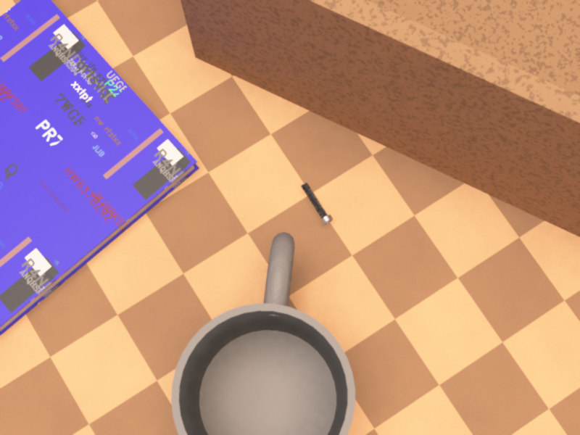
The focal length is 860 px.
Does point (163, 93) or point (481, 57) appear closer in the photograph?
point (481, 57)

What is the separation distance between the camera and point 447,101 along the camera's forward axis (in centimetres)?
36.0

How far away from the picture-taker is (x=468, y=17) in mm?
459

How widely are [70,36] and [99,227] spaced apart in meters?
0.103

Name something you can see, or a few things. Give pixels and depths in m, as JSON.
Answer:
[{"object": "mug", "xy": [264, 368], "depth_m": 0.416}]

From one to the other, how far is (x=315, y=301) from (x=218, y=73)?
131 millimetres

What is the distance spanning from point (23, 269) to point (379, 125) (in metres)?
0.187

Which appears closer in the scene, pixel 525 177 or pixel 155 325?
pixel 525 177

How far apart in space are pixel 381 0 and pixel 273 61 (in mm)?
88

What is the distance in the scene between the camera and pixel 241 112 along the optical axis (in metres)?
0.450

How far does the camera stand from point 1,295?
0.415m

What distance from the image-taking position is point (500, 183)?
1.370 ft

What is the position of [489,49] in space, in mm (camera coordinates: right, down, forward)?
(106, -89, 455)

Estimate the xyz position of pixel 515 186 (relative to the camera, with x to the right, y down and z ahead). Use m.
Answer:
(0.108, -0.015, 0.413)

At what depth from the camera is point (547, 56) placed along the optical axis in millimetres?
454

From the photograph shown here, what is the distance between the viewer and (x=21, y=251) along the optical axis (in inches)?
16.54

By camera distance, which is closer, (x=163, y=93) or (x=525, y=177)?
(x=525, y=177)

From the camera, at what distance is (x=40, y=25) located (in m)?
0.447
